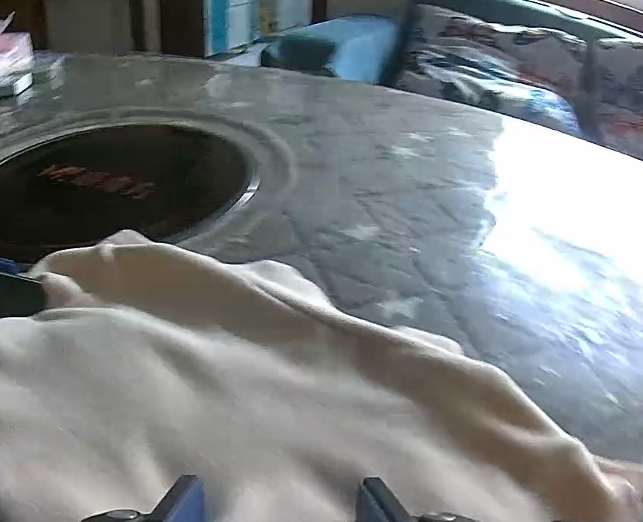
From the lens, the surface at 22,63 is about 668 mm away.
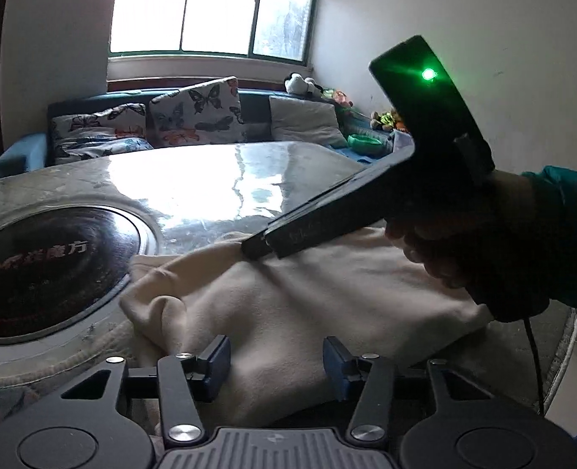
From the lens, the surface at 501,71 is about 1504 mm away.
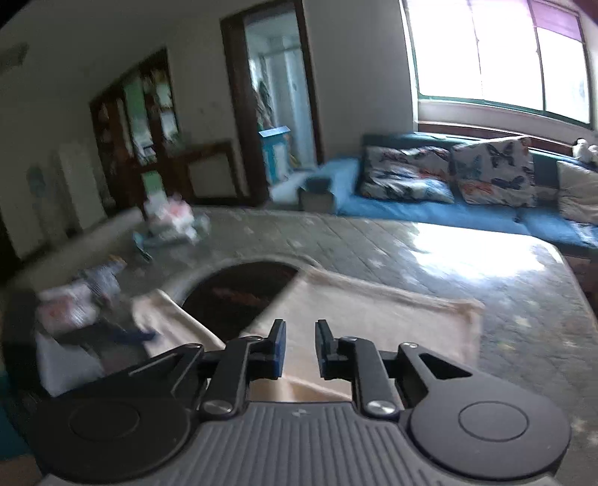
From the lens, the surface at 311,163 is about 4476 mm away.
